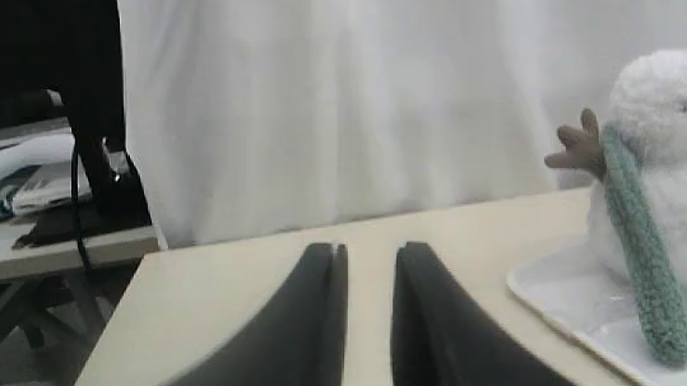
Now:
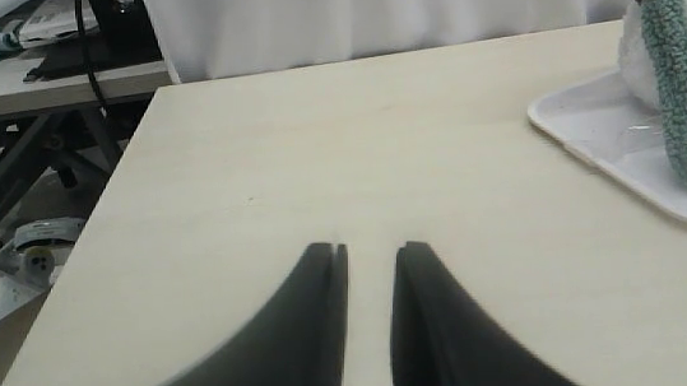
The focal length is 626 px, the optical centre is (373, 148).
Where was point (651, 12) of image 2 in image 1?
[613, 192]
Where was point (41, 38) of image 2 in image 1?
[34, 205]
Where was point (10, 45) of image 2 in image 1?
[2, 211]
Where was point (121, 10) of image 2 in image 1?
[115, 177]
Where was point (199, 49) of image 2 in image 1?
[188, 215]
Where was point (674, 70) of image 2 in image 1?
[640, 247]
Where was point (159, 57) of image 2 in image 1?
[149, 224]
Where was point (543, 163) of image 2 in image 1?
[525, 336]
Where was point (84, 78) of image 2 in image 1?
[73, 244]
